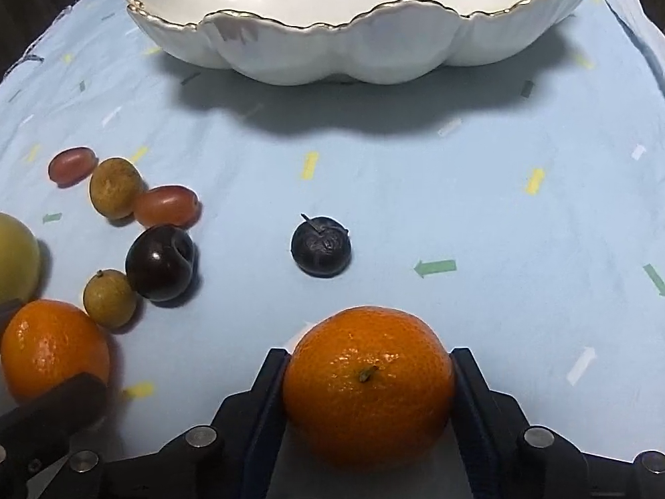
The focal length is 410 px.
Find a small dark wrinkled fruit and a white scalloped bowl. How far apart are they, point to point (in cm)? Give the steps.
Small dark wrinkled fruit: pixel (321, 245), depth ≈ 14.2 cm
White scalloped bowl: pixel (296, 54), depth ≈ 14.4 cm
Difference across the image ≈ 7.4 cm
Depth difference = 14.4 - 14.2 = 0.2 cm
Distance = √(difference across the image² + depth difference²) = √(7.4² + 0.2²) = 7.4 cm
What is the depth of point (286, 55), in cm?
14.4
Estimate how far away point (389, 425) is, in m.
0.090
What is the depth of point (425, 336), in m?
0.104
